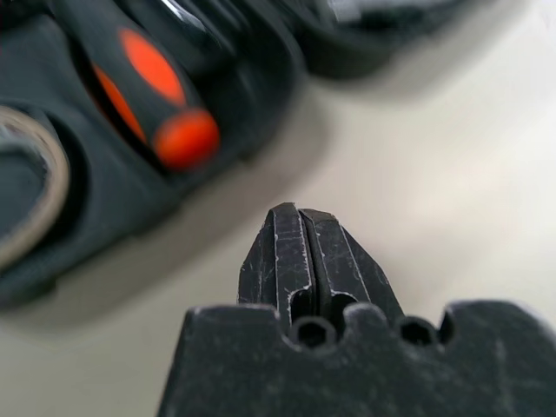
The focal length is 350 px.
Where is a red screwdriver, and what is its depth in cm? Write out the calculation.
Position in the image: (149, 91)
Opposite edges: (107, 94), (167, 55)
Apparent size = √((167 − 107)² + (94 − 55)²) = 72 px
Real size ≈ 2.4 cm
Distance = focal length × real size ÷ apparent size = 350 × 2.4 ÷ 72 = 11.7 cm
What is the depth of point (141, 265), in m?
0.110
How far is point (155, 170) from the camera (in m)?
0.110
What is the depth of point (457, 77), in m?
0.145
